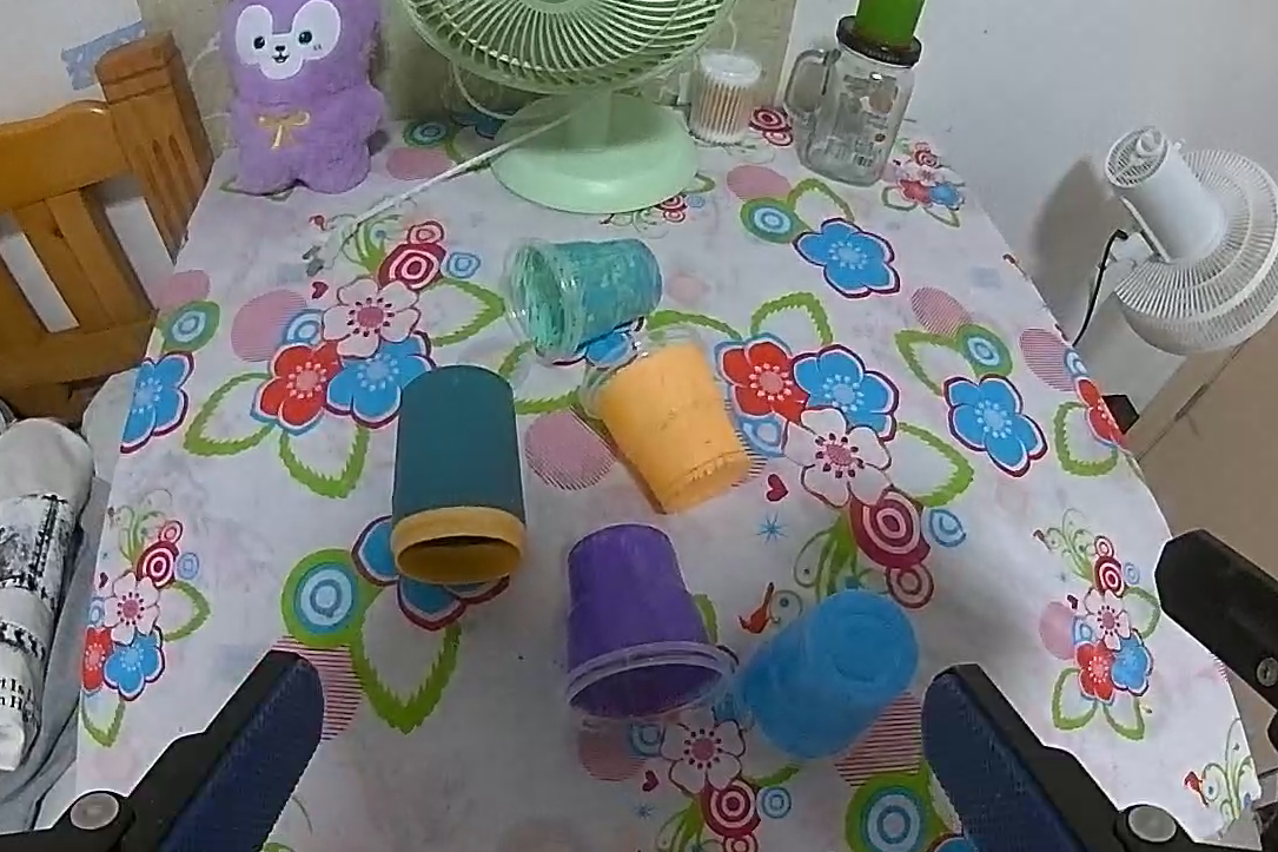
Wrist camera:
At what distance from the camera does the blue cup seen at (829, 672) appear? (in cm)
Around 27.6 centimetres.

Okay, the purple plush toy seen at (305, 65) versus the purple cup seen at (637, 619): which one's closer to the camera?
It looks like the purple cup is nearer.

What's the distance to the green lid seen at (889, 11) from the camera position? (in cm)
Around 46.4 centimetres.

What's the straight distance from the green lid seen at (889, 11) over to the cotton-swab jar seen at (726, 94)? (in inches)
Straight line: 6.5 inches.

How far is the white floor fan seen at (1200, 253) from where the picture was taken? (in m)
Around 0.629 metres.

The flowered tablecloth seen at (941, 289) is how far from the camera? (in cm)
About 52.7 centimetres from the camera.

